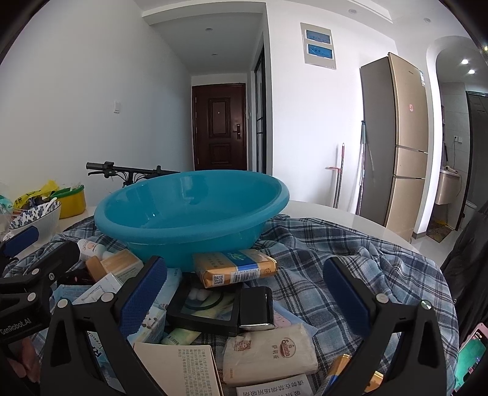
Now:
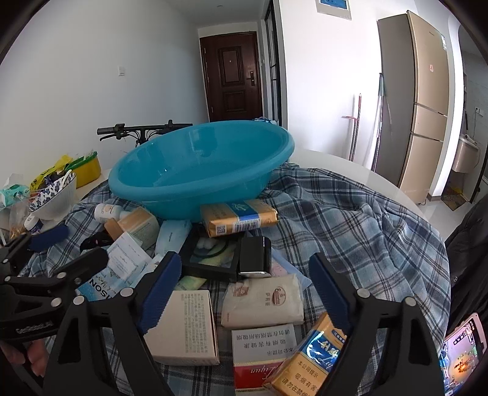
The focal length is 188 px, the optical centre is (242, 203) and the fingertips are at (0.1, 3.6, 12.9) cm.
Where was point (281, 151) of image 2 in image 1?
[274, 201]
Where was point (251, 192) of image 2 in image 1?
[245, 242]
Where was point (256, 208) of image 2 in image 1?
[254, 258]
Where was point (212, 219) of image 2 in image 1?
[208, 268]
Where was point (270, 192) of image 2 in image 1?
[264, 243]
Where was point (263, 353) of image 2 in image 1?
out of view
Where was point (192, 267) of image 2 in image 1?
[185, 319]
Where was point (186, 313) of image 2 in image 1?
[185, 371]
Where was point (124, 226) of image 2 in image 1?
[107, 267]
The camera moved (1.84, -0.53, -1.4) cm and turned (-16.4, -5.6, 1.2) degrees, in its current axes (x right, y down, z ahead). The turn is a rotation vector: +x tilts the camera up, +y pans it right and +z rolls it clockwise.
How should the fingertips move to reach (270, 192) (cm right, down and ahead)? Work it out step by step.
In image 1: (264, 243)
Lens distortion: small
Corrected for the turn = (264, 243) rotated by (16.4, 5.6, -1.2) degrees = (283, 188)
Parallax in x = 283 - 270 = 13 px
Pixels from centre = 283 - 242 = 41 px
Depth = (focal length * move right - pixels from centre * move ahead) / parallax = (188 * 1.84 - 41 * (-1.4)) / 13 = (345.92 - (-57.4)) / 13 = 403.32 / 13 = 31.0 cm
Right of the camera = (x - centre x) * depth / focal length = (270 - 242) * 31.0 / 188 = 4.6 cm
Down from the camera = (y - centre y) * depth / focal length = (192 - 203) * 31.0 / 188 = -1.8 cm
From the fingertips = (right, down, depth) - fingertips = (4.6, -1.8, 31.0) - (0.1, 3.6, 12.9) = (4.5, -5.4, 18.1) cm
Between the fingers? no
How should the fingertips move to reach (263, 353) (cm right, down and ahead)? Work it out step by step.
In image 1: out of view, so can't triangulate
Estimated depth ≈ 11.7 cm
Right of the camera ≈ 1.7 cm
Down from the camera ≈ 12.2 cm
From the fingertips = (right, down, depth) - fingertips = (1.7, 12.2, 11.7) - (0.1, 3.6, 12.9) = (1.6, 8.6, -1.2) cm
Between the fingers? no
